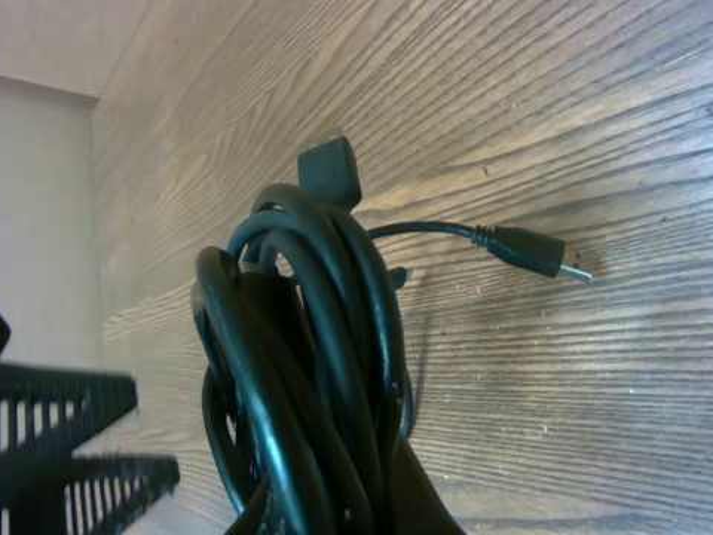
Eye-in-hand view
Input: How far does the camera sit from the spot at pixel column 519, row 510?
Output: 22.2cm from the camera.
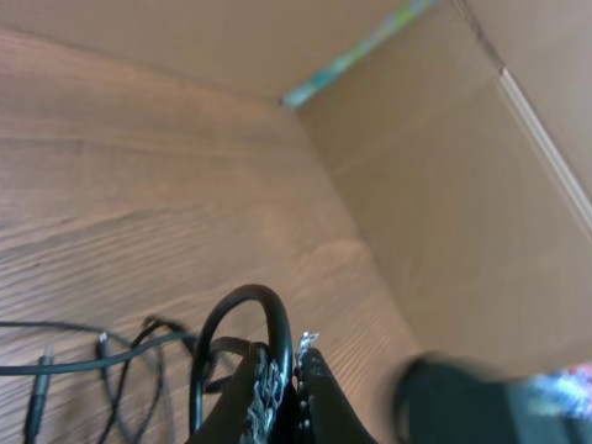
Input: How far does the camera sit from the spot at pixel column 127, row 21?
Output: 55.3cm from the camera.
